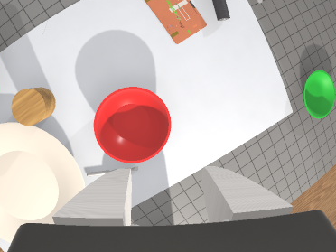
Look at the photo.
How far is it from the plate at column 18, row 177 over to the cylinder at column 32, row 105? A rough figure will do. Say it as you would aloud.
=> thirteen centimetres
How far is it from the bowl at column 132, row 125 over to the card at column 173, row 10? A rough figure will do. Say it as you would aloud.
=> seventeen centimetres
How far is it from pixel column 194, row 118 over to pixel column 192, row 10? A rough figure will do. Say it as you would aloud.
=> fifteen centimetres
